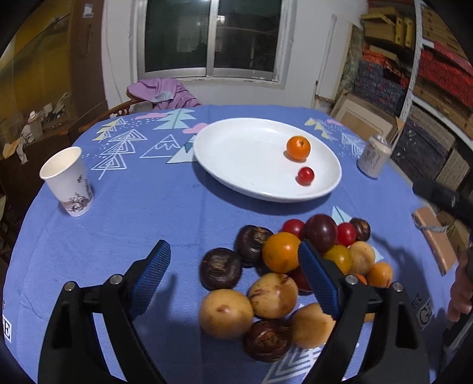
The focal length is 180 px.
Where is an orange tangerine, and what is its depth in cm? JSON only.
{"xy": [298, 147], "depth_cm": 31.2}
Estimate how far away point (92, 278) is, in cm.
14.0
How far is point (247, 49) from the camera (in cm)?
108.9
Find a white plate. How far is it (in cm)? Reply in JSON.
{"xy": [236, 154], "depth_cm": 32.1}
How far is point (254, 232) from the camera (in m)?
0.188
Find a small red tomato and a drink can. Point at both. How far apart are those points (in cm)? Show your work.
Small red tomato: pixel (305, 175), depth ≈ 26.0 cm
Drink can: pixel (374, 159), depth ≈ 30.4 cm
Offset in the image plane ≈ 20.3 cm
Depth offset = 30.4 − 26.0 = 4.4 cm
Straight-line distance = √(offset in the image plane² + depth offset²) = √(20.3² + 4.4²) = 20.8 cm
